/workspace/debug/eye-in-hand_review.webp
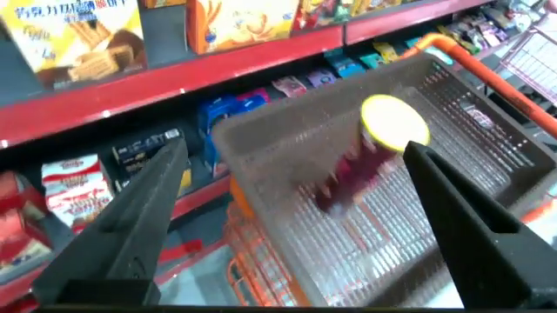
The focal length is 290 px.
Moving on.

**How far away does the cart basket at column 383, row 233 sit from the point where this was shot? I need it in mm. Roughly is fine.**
465 mm

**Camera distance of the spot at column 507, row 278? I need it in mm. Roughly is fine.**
68 mm

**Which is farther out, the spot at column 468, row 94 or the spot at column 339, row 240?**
the spot at column 468, row 94

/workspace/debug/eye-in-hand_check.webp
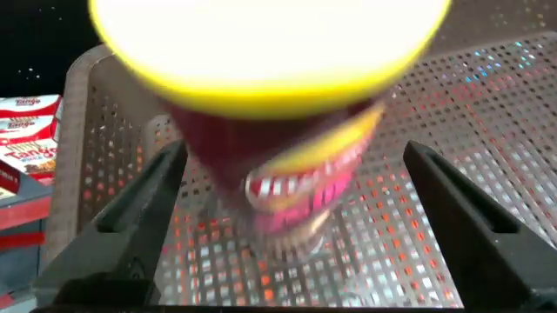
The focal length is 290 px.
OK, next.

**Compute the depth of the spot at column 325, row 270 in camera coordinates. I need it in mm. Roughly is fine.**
232 mm

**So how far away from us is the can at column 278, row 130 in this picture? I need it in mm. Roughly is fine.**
61 mm

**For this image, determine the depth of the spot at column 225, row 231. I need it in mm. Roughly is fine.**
250 mm

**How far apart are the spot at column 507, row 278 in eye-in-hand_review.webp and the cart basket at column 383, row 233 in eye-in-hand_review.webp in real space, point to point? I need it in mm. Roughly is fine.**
425 mm

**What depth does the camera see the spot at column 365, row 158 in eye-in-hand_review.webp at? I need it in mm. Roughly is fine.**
316 mm

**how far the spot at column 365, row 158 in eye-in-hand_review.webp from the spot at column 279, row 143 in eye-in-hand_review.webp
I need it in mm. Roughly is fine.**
215 mm

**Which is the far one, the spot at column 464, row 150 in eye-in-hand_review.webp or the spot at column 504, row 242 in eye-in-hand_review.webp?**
the spot at column 464, row 150 in eye-in-hand_review.webp

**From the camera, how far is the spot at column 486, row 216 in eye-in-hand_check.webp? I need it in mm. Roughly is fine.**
84 mm

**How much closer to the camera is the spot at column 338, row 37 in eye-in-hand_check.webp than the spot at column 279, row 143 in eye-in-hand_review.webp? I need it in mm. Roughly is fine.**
454 mm

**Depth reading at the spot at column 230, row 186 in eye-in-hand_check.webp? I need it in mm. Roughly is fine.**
93 mm

